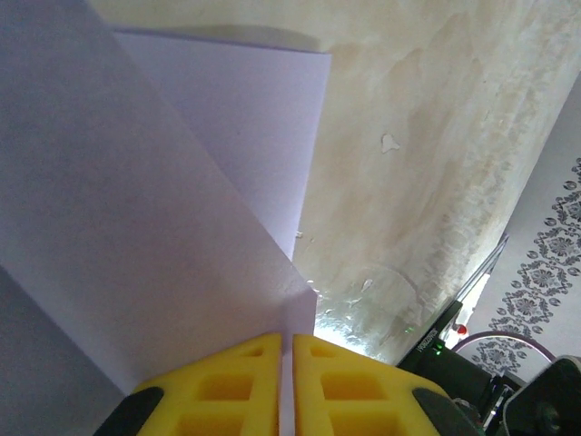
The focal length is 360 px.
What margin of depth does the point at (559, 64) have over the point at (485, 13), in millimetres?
157
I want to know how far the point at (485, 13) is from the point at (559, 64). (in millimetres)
223
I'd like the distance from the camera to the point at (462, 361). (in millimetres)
350
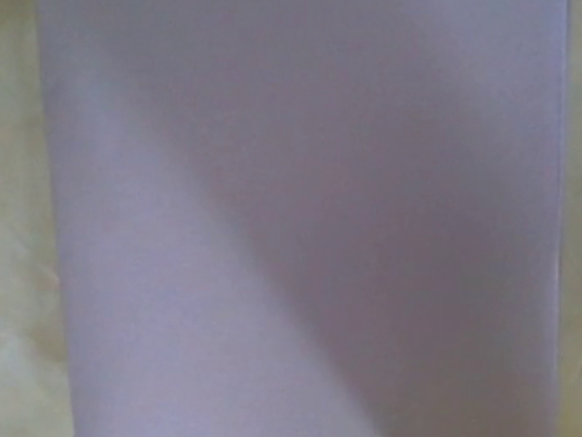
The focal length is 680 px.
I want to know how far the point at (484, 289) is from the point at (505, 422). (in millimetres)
18
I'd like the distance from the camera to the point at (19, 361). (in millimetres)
160
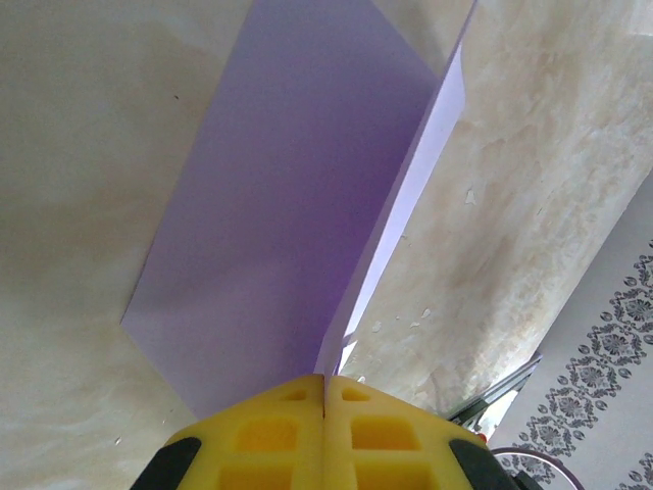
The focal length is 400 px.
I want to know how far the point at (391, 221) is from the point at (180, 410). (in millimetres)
99
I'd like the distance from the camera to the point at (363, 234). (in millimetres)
146
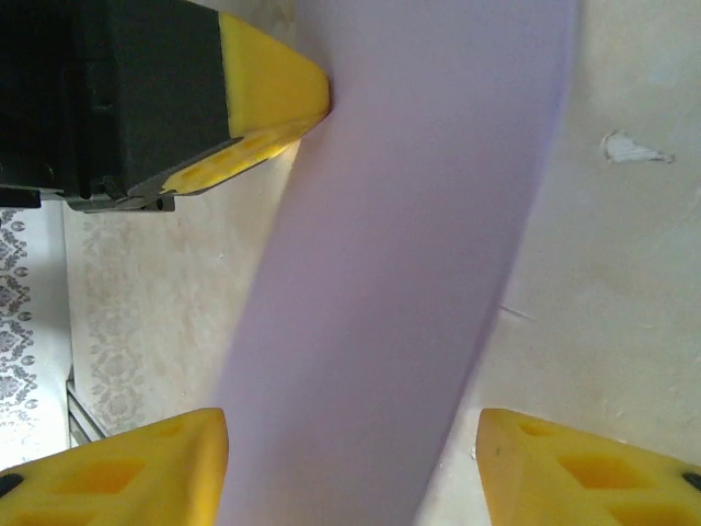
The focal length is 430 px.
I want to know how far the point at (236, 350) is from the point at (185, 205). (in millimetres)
92
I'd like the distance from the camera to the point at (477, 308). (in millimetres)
112
